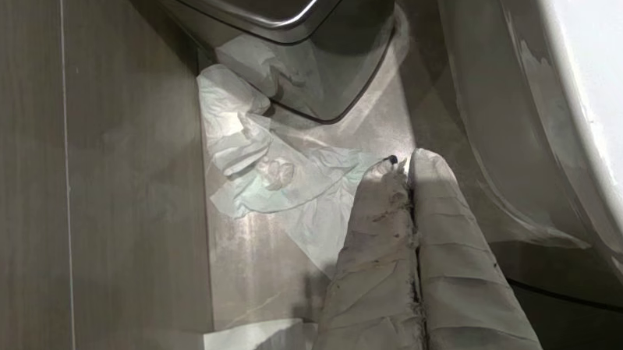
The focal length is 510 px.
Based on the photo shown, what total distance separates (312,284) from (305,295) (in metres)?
0.017

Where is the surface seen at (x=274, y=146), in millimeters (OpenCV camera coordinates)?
(-44, -35, 647)

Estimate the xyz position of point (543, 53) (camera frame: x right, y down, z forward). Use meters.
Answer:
(0.104, -0.054, 0.222)

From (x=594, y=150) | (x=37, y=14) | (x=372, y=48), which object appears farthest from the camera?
(x=372, y=48)

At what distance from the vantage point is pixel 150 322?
0.516 meters

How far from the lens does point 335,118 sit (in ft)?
2.238

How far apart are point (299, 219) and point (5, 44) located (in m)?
0.385

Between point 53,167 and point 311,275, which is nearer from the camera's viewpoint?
point 53,167

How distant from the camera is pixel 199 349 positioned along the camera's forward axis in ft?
2.036

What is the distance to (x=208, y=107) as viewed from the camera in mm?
680

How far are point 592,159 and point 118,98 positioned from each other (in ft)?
1.379

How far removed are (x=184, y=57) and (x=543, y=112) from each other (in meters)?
0.517

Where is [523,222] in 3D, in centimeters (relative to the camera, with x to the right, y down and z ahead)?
(26.7, 5.9, 61.9)

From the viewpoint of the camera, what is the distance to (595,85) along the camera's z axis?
0.208 meters

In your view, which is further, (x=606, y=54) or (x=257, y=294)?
(x=257, y=294)

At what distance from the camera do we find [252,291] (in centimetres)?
66.2

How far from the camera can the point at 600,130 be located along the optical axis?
0.672 feet

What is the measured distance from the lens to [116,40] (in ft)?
1.654

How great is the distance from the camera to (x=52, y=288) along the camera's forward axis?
0.382m

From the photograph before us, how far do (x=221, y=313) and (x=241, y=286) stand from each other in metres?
0.043

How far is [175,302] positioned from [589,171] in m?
0.474

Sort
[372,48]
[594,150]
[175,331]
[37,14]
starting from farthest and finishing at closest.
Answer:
[372,48] → [175,331] → [37,14] → [594,150]

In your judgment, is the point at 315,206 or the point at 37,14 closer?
the point at 37,14
